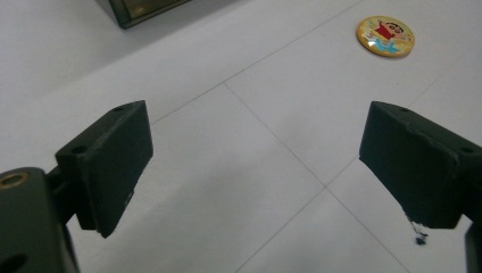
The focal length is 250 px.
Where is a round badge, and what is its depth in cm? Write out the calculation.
Location: (385, 36)
Opposite edges: (358, 29), (413, 43)
Size in the image = sqrt((413 - 358)**2 + (43 - 29)**2) = 57 px
Physical size ~ 4.2 cm
Distance from the camera = focal length * physical size / size in the image = 250 * 4.2 / 57 = 18.4 cm
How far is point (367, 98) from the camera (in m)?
0.166
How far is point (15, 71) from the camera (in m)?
0.159
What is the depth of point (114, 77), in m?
0.161
